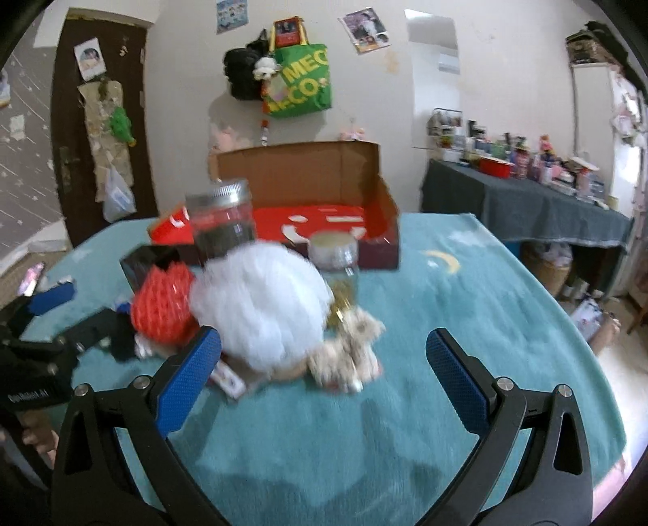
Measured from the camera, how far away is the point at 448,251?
0.335m

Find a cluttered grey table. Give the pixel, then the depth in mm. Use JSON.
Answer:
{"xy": [526, 194], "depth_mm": 612}

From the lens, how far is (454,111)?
41.80 inches

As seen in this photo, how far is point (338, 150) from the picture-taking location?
18.45 inches

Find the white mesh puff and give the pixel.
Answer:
[263, 307]

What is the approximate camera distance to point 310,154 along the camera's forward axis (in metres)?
0.478

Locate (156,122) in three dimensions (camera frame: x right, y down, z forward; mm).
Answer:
(-1149, -942, 1260)

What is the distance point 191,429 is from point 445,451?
166mm

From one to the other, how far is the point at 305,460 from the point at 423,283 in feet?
0.727

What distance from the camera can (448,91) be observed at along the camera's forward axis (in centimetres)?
101.3

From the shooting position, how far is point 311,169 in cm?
49.3

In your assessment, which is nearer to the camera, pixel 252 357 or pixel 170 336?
pixel 252 357

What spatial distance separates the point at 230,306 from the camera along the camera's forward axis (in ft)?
0.430

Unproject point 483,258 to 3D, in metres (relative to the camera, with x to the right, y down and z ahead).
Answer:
(0.234, 0.000, 0.308)

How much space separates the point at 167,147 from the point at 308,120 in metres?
0.992

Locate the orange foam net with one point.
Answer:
[166, 303]

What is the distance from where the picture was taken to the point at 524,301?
215 millimetres

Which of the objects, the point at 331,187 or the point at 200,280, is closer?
the point at 200,280

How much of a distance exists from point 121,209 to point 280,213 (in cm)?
120.9

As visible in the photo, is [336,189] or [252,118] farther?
[252,118]

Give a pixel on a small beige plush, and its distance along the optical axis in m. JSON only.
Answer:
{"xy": [352, 343], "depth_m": 0.170}
